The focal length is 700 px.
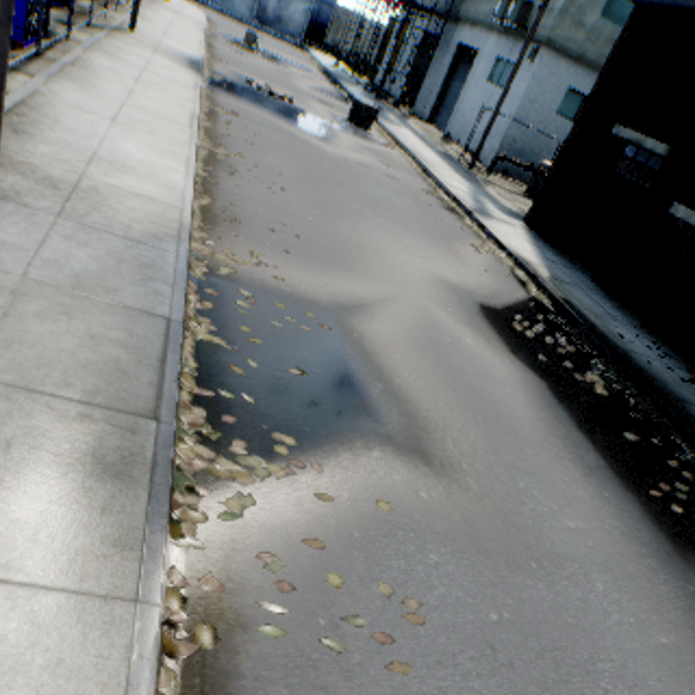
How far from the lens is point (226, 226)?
11.0 metres

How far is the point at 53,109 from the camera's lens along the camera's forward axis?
12185 millimetres

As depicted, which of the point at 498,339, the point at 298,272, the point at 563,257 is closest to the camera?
the point at 298,272

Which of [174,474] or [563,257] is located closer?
[174,474]

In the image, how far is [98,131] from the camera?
39.7ft

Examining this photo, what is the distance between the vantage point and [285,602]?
427cm

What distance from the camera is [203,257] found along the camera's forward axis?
9394 millimetres

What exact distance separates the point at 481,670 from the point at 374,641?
0.78 m

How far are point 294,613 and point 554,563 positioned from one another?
9.19 feet

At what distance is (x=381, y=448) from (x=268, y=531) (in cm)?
200

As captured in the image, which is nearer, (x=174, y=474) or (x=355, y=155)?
(x=174, y=474)

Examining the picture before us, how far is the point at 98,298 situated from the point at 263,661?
4.12 m

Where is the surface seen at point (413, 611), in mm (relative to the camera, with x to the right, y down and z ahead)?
(469, 1876, 4671)

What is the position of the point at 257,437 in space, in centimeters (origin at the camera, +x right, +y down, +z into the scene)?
(-78, 81, 595)

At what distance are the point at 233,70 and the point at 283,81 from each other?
419 centimetres

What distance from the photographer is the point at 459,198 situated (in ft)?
70.3

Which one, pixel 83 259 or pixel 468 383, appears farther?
pixel 468 383

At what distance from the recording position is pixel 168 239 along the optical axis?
885 cm

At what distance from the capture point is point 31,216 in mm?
7849

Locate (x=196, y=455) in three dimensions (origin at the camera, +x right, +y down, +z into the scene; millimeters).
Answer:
(-1183, 863, 5345)

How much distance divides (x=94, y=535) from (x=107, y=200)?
6.26 meters

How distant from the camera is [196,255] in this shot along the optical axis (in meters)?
9.28

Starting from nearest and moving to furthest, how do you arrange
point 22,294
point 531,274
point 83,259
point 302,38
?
point 22,294 < point 83,259 < point 531,274 < point 302,38
